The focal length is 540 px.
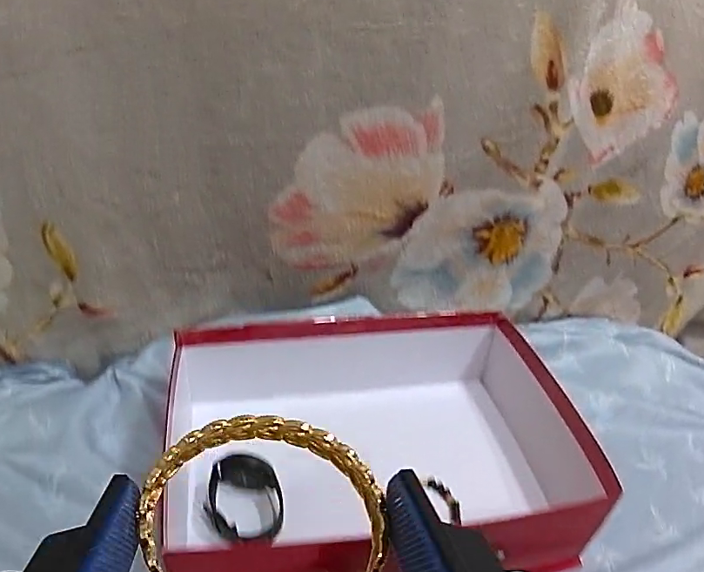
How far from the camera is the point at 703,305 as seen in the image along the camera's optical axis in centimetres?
66.5

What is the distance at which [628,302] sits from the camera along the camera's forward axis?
27.33 inches

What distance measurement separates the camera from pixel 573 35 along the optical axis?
1.557 ft

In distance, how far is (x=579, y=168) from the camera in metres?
0.568

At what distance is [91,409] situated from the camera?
47.2 cm

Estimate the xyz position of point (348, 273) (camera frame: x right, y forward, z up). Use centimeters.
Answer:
(-0.4, 58.3, 1.3)

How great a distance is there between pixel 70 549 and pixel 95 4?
17.37 inches

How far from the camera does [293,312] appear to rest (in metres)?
0.562

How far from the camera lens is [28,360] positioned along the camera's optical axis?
1.763ft

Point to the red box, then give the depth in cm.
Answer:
(565, 439), 42.0 cm

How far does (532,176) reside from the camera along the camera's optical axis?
555 mm

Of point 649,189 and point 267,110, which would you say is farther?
point 649,189

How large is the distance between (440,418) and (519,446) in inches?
3.35

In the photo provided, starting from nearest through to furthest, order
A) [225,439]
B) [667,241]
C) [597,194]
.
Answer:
[225,439]
[597,194]
[667,241]

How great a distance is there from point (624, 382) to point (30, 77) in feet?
2.325

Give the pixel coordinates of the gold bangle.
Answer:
(264, 526)

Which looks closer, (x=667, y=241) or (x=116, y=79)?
(x=116, y=79)

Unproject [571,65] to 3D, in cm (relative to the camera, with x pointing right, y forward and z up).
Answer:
(23.4, 49.3, 22.9)

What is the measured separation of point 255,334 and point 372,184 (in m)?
0.186
